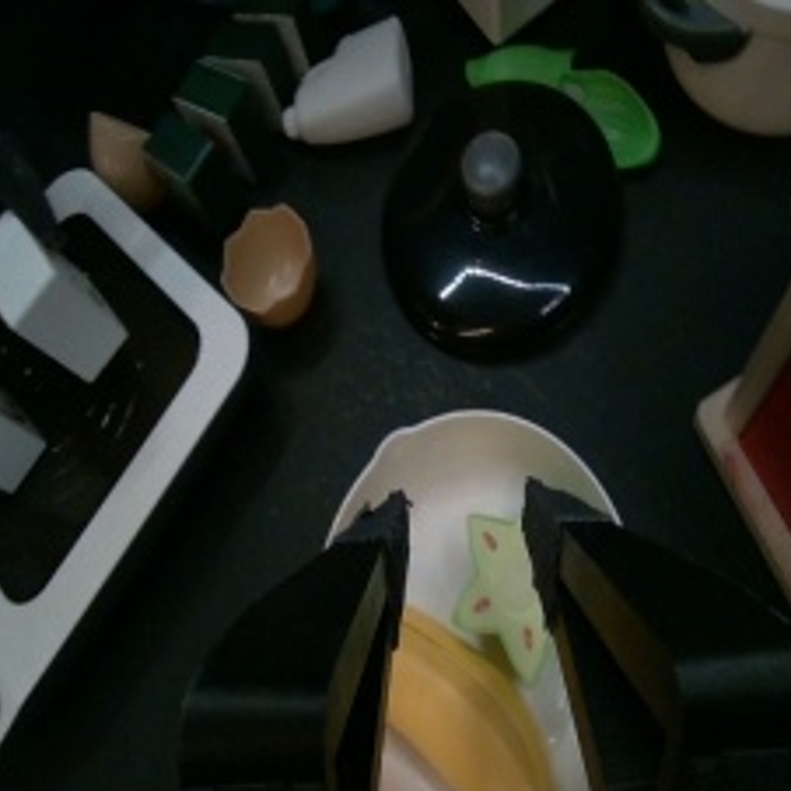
in the picture, is the yellow banana down or up relative to the knob?
down
Ignoring horizontal offset, is the pale green star-fruit slice down or up from the knob in the frame?
down
In the robot's view, is the knob wider than 0.053 meters? Write 1 for yes and 0 for no.
0
